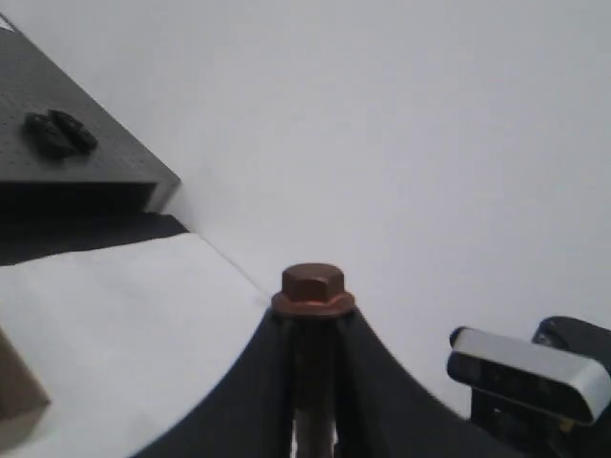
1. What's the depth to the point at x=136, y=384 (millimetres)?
Roughly 532 mm.
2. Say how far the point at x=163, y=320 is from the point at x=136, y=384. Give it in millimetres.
I get 126 mm.
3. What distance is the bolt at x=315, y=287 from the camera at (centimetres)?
About 10.8 cm from the camera.
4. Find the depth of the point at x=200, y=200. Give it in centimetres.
I'd estimate 92.0 cm.
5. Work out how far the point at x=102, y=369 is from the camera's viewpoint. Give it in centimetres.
Close to 52.1 cm.
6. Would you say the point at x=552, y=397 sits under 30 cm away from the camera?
Yes.
